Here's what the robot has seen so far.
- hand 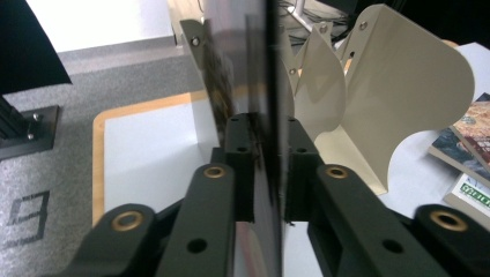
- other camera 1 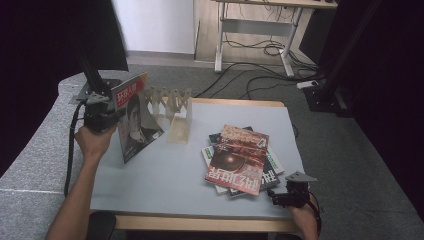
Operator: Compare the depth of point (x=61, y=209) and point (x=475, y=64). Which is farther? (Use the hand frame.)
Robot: point (x=61, y=209)
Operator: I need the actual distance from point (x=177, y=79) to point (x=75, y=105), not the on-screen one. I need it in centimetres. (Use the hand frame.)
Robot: approximately 54.6 centimeters
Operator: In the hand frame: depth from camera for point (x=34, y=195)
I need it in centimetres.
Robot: approximately 97.6 centimeters
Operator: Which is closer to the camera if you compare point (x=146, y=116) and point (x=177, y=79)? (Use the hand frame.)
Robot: point (x=146, y=116)
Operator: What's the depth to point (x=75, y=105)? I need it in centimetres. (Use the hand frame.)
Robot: approximately 129.8 centimeters
